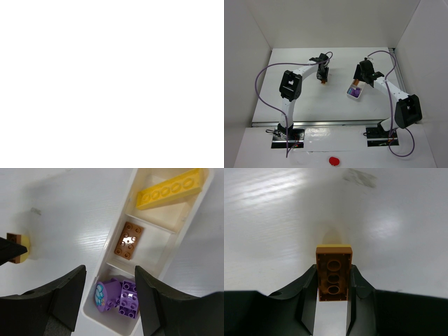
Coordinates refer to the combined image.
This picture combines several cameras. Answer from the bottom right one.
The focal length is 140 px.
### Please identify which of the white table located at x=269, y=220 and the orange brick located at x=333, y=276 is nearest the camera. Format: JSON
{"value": "orange brick"}

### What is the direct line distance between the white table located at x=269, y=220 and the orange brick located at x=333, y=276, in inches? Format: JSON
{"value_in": 3.3}

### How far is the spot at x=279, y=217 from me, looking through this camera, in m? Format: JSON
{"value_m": 0.132}

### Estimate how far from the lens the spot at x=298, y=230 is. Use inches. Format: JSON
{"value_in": 5.6}

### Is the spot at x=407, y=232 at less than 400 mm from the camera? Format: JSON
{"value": true}

